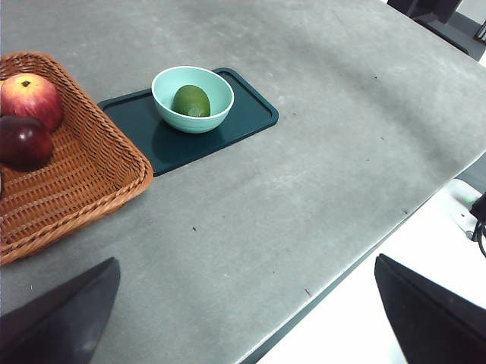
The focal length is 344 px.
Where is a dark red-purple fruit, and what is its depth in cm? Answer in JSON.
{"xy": [23, 143], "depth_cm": 39.0}
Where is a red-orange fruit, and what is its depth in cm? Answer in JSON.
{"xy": [30, 99], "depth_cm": 41.6}
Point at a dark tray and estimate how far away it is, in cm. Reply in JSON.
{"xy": [243, 114], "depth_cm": 58.5}
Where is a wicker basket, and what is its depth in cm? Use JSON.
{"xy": [69, 190], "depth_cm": 42.0}
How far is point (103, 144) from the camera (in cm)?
43.6
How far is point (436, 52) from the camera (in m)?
0.89
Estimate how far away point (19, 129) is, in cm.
38.8
